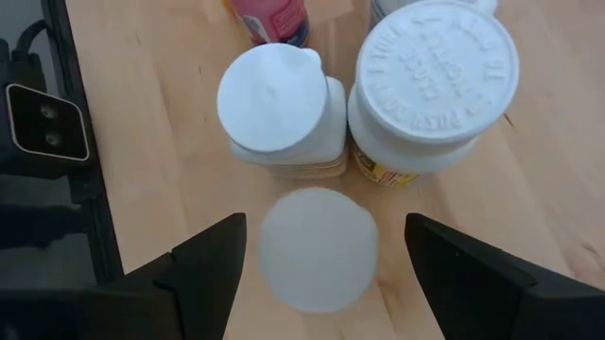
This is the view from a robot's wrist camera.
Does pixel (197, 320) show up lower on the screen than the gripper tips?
Yes.
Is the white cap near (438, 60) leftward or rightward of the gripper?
Right.
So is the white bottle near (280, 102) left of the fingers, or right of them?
Left.
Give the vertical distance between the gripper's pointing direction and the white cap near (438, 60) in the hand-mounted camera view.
Up: 5.5 cm.
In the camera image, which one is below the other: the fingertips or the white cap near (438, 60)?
The fingertips.
